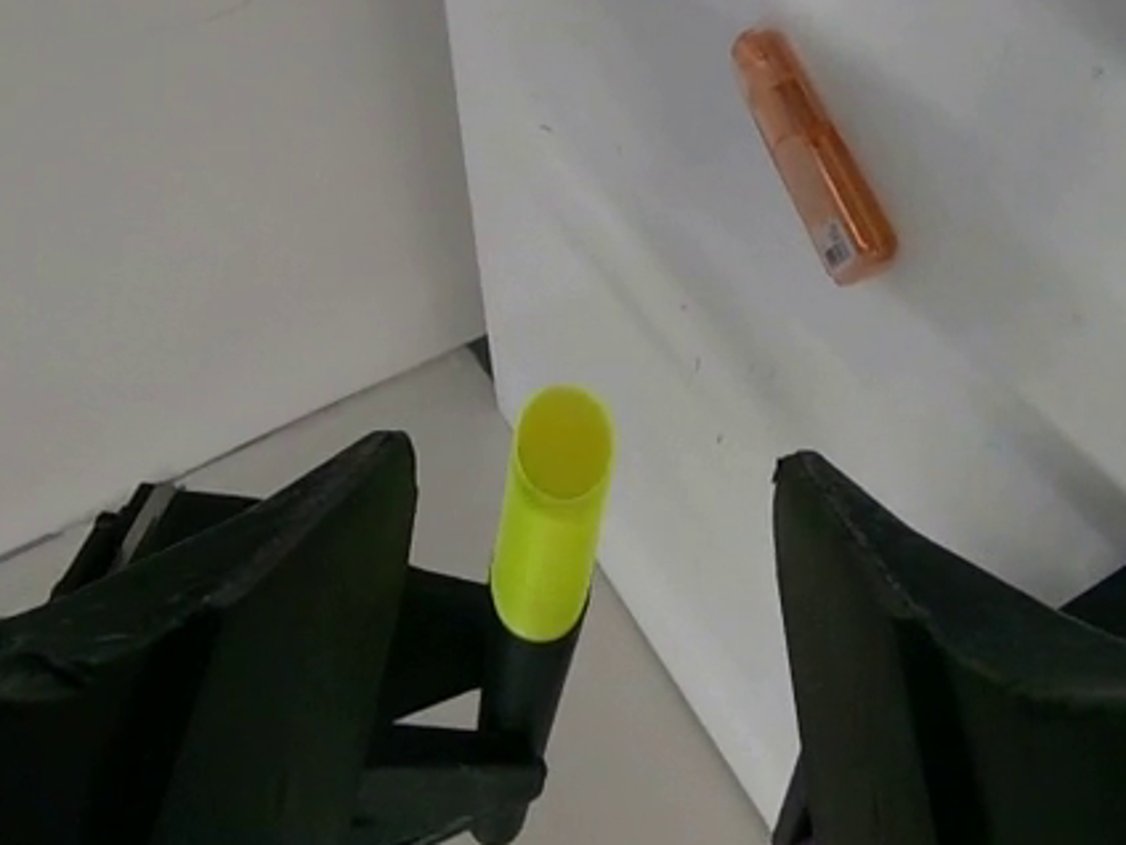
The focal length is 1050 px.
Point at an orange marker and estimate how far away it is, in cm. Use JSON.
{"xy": [853, 235], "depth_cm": 30.5}
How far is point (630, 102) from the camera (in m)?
0.424
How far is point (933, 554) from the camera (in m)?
0.102
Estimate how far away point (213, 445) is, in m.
0.815
